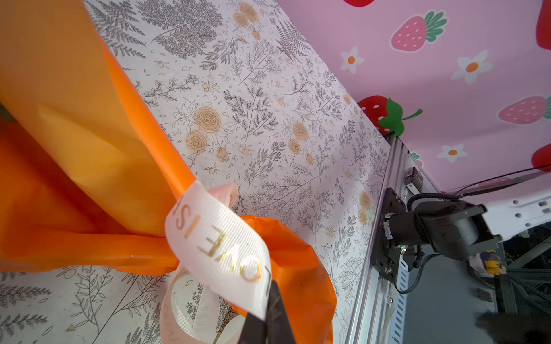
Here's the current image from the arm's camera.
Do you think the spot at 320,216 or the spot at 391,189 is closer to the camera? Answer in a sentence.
Of the spot at 320,216 and the spot at 391,189, the lower depth value goes to the spot at 320,216.

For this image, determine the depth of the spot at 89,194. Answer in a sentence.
The spot at 89,194 is at a depth of 11.9 centimeters.

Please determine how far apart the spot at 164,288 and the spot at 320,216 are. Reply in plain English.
Straight-line distance, the spot at 164,288 to the spot at 320,216: 25.3 centimeters.

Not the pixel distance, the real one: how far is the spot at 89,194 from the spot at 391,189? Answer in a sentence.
The Euclidean distance from the spot at 89,194 to the spot at 391,189 measures 55.0 centimeters.

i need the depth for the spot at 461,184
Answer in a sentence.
The camera sees the spot at 461,184 at a depth of 59.6 centimeters.

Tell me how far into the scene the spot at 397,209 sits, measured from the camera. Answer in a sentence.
The estimated depth of the spot at 397,209 from the camera is 45.9 centimeters.

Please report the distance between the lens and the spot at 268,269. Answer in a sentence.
The depth of the spot at 268,269 is 8.1 centimeters.

